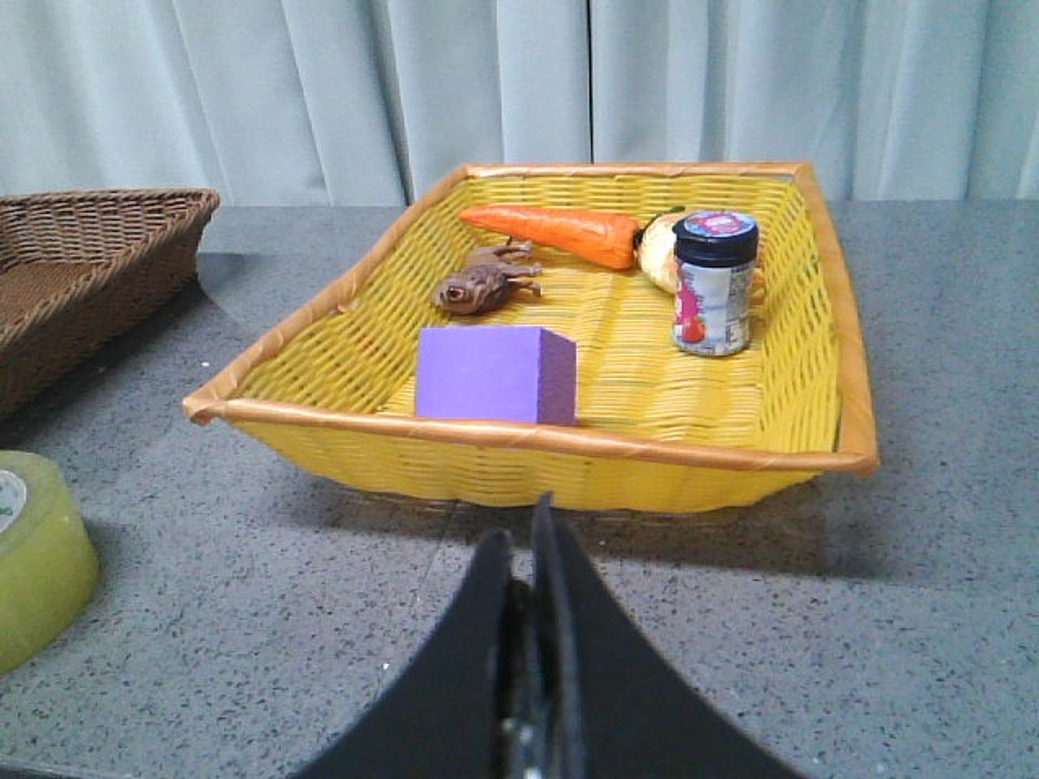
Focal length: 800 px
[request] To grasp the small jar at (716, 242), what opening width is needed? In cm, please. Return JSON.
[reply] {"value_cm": 4.1}
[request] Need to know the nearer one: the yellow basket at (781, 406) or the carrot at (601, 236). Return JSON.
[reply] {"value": "yellow basket"}
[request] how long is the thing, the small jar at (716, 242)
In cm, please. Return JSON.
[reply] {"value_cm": 8.5}
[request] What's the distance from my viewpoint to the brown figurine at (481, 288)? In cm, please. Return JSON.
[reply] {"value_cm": 54.9}
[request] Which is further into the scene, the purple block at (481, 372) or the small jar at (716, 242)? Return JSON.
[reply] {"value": "small jar"}
